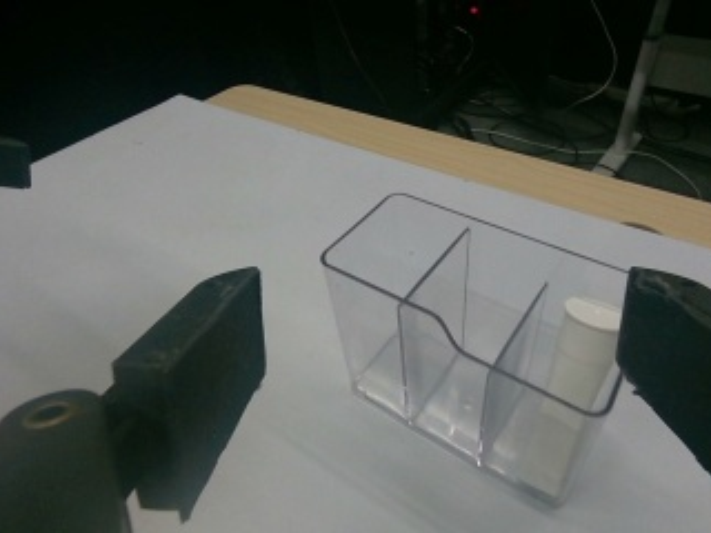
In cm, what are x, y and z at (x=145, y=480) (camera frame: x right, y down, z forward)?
(-2.9, 3.0, 6.9)

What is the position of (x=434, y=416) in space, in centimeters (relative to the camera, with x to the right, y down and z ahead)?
(3.9, 7.3, 23.3)

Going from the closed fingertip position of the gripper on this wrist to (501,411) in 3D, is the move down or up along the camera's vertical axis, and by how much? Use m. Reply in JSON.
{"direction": "down", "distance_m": 0.053}

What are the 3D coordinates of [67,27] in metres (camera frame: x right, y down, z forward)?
(-0.623, -0.521, 1.101)

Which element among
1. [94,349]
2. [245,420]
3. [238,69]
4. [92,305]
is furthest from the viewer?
[238,69]

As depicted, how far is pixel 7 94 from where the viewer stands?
41.23 inches

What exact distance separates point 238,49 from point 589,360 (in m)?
1.551

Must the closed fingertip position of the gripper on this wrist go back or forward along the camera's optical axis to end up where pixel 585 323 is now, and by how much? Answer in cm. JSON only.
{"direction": "forward", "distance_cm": 8.4}

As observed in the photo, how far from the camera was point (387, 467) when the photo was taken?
0.245 m

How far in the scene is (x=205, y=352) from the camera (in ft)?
0.239

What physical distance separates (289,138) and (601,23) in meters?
1.733

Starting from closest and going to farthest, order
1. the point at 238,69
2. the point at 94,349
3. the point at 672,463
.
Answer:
the point at 672,463 < the point at 94,349 < the point at 238,69

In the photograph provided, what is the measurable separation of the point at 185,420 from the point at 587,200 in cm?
42.5

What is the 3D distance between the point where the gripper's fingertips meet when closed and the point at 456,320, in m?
0.150

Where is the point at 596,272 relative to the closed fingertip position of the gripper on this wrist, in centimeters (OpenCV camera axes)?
(8.3, -0.4, 8.4)

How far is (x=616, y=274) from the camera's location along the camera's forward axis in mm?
189

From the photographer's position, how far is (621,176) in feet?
4.862

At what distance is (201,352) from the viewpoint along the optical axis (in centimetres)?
7.2

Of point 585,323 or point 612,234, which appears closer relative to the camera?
point 585,323

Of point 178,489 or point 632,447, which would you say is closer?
point 178,489

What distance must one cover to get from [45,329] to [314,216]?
0.205 metres

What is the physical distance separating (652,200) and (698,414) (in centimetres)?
40.3

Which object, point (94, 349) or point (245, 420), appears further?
point (94, 349)

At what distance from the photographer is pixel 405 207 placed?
0.790 feet

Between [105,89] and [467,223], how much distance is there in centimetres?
125.8

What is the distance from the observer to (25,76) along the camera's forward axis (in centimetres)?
106.4

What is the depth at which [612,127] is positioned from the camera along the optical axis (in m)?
1.713
